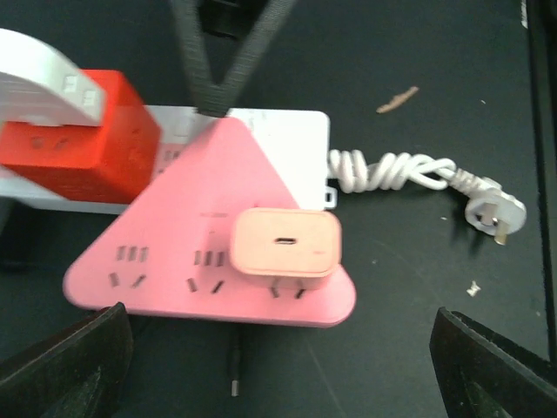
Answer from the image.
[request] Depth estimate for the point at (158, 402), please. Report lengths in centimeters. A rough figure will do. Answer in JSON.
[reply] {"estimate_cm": 21}
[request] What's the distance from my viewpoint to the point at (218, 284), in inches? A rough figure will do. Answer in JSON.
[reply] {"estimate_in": 7}
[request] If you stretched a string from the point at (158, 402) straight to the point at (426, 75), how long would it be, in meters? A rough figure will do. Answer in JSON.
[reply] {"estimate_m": 0.31}
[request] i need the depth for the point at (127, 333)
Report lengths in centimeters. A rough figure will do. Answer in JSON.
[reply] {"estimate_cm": 9}
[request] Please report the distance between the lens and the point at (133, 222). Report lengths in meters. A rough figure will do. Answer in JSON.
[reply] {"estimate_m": 0.19}
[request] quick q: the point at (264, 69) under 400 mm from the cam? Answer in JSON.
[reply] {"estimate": true}
